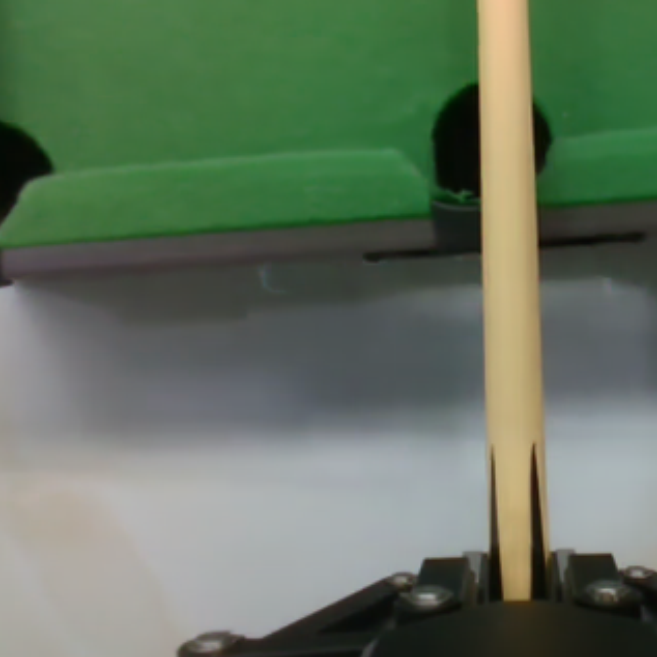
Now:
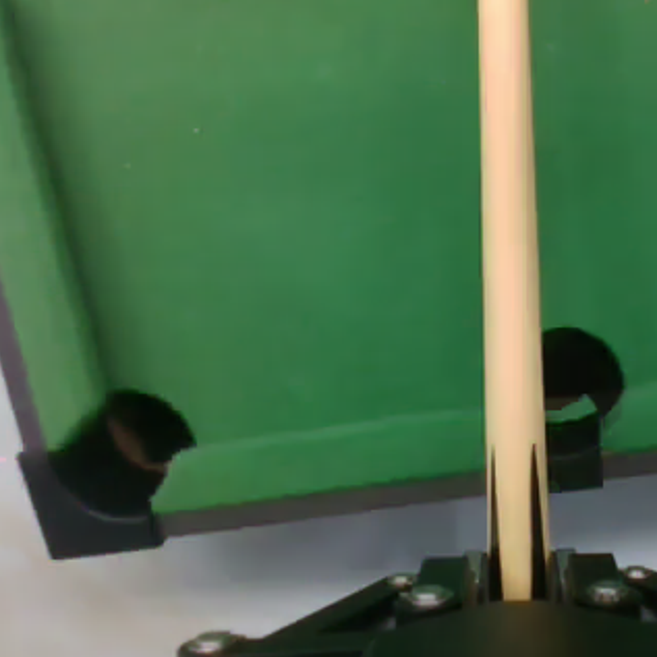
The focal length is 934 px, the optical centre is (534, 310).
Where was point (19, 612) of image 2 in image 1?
out of view
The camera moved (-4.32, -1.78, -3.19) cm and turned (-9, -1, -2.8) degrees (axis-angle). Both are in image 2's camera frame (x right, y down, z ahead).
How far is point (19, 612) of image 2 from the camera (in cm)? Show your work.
In image 1: out of view, so can't triangulate
Depth ~ 40.5 cm
